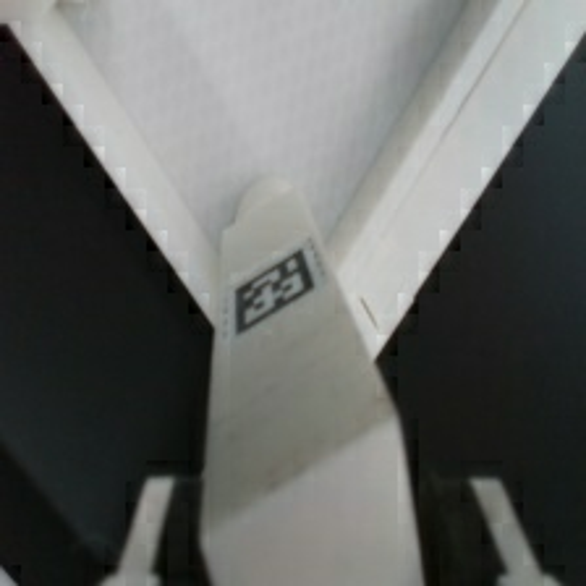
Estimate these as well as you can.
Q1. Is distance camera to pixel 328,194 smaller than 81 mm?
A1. no

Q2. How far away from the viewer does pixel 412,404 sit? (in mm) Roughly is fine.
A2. 213

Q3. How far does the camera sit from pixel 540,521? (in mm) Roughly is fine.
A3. 234

